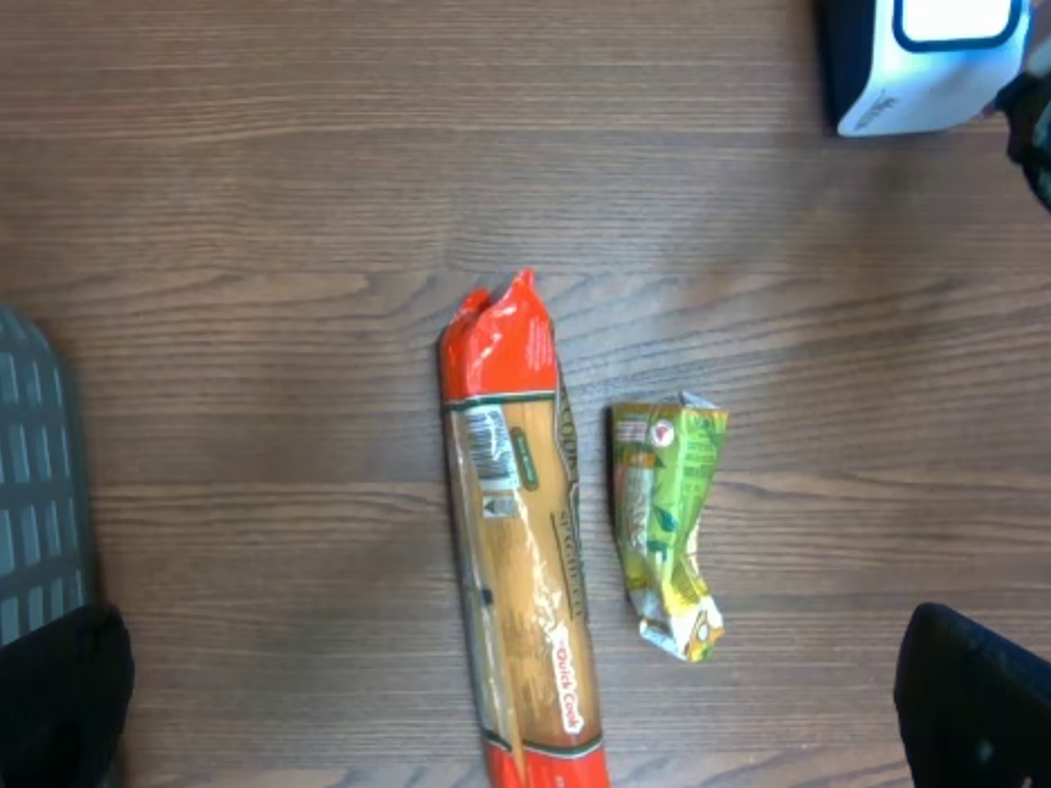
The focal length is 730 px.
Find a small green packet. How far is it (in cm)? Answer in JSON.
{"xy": [670, 432], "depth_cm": 37.8}
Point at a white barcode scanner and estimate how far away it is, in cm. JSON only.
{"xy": [926, 37], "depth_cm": 39.5}
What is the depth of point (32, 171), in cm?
42.2
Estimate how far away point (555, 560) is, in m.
0.377
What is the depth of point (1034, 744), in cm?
6.6
